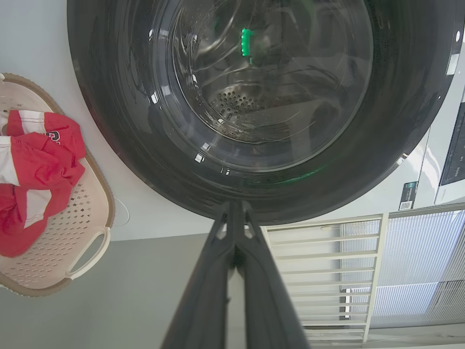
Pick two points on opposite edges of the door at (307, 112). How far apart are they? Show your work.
Actual size ≈ 48.9 cm
Endpoints: (91, 112), (437, 112)
Size in the image = 437 - 91 = 346 px
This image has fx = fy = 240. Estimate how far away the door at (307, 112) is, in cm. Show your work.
Distance = focal length · actual size / size in the image = 240 · 48.9 / 346 = 33.9 cm
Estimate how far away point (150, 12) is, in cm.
30.3
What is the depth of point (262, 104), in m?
0.39
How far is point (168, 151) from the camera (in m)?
0.39
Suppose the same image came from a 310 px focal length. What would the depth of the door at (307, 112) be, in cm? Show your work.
Distance = focal length · actual size / size in the image = 310 · 48.9 / 346 = 43.8 cm
